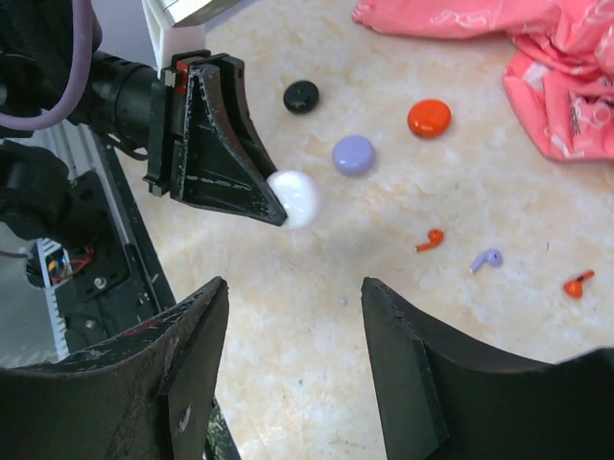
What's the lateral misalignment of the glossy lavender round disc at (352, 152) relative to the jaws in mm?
right: 57

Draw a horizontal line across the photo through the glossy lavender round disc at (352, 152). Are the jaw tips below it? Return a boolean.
True

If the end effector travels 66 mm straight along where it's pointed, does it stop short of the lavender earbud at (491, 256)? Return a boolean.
True

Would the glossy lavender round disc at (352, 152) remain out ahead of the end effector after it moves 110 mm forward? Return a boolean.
True

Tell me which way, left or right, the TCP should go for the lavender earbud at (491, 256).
right

